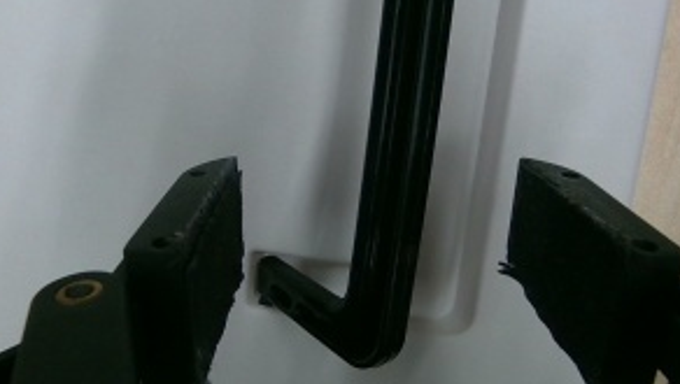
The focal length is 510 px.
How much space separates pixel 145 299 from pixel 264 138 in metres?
0.07

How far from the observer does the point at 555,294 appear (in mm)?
89

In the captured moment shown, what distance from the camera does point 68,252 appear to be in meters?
0.14

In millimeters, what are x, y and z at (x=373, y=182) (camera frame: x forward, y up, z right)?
(101, 2, 7)

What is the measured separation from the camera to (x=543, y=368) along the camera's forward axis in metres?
0.14

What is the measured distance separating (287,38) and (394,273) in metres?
0.07

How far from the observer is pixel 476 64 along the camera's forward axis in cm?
12.8

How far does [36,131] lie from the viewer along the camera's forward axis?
0.455 feet

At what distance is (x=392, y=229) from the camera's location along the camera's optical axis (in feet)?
0.33

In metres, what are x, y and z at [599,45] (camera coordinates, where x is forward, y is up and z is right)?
(0.125, 0.037, 0.065)

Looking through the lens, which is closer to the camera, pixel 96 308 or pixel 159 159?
pixel 96 308

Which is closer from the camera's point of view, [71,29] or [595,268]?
[595,268]

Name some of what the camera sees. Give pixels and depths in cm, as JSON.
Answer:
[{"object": "lid handle", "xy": [411, 115], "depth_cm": 9.6}]

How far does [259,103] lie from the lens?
13.1cm

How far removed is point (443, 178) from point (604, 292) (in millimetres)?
62

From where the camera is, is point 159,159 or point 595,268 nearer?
point 595,268

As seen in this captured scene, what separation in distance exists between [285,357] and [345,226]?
4.2cm

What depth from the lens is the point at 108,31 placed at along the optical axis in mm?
130
